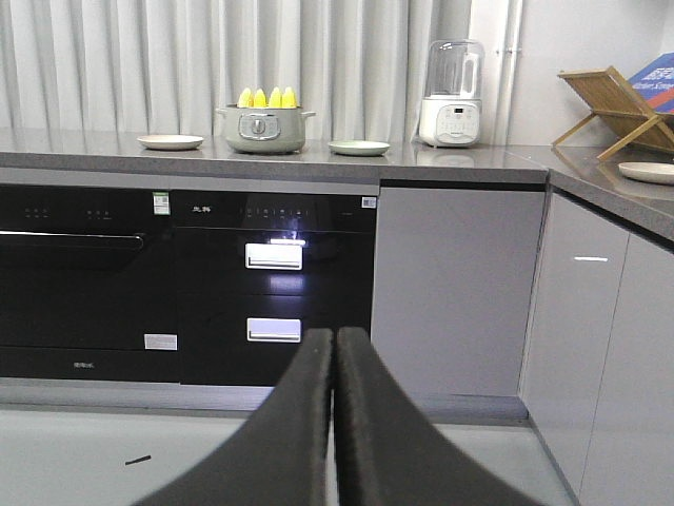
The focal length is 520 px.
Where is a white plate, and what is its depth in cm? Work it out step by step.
Position in the image: (166, 142)
Edge pixels: (140, 142), (201, 142)
Apparent span = 201 - 140 = 61 px
Actual span ~ 17.5 cm
Depth = focal length * actual span / apparent span = 520 * 17.5 / 61 = 149.2 cm
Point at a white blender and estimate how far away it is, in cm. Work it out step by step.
Position in the image: (450, 104)
Edge pixels: (448, 145), (454, 40)
Apparent span = sqrt((454 - 448)**2 + (145 - 40)**2) = 105 px
Actual span ~ 35.9 cm
Depth = focal length * actual span / apparent span = 520 * 35.9 / 105 = 177.8 cm
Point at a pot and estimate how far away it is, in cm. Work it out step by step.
Position in the image: (254, 129)
Edge pixels: (226, 127), (304, 131)
Apparent span = sqrt((304 - 226)**2 + (131 - 127)**2) = 78 px
Actual span ~ 23.4 cm
Depth = focal length * actual span / apparent span = 520 * 23.4 / 78 = 156.0 cm
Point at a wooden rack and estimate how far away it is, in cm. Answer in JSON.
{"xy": [612, 99], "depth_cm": 167.4}
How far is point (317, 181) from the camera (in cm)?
146.1
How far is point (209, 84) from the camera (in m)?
2.01
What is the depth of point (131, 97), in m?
2.02
